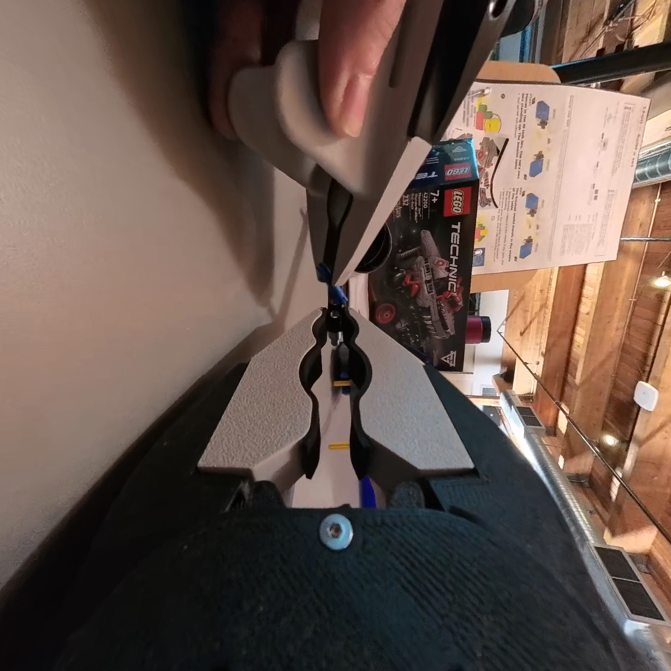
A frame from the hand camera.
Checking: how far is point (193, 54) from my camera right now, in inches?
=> 3.6
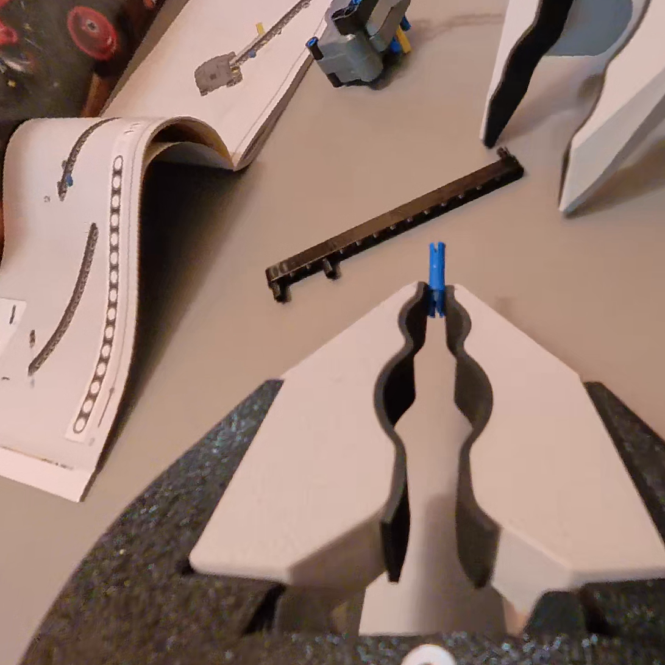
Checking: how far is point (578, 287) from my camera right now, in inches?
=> 6.6
